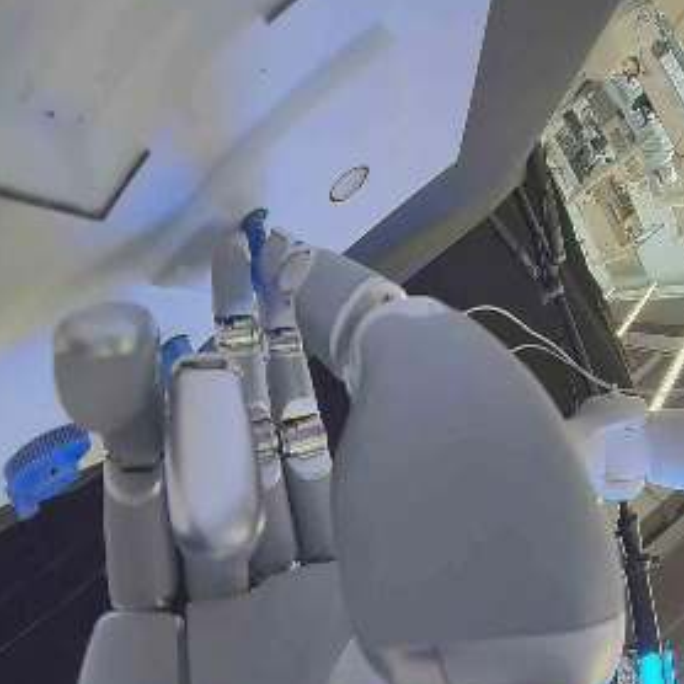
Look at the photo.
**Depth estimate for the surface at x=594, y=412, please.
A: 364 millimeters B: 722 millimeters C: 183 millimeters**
A: 364 millimeters

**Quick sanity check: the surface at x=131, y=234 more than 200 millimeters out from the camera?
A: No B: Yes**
A: No

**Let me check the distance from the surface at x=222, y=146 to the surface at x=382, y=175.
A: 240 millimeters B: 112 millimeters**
B: 112 millimeters

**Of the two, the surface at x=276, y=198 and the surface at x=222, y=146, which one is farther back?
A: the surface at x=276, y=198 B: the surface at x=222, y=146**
A: the surface at x=276, y=198

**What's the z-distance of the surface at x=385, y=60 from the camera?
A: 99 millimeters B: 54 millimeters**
A: 99 millimeters

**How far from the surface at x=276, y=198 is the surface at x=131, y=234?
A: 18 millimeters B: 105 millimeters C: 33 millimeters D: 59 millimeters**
D: 59 millimeters

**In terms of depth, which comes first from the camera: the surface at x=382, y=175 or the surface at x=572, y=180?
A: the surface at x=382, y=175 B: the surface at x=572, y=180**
A: the surface at x=382, y=175

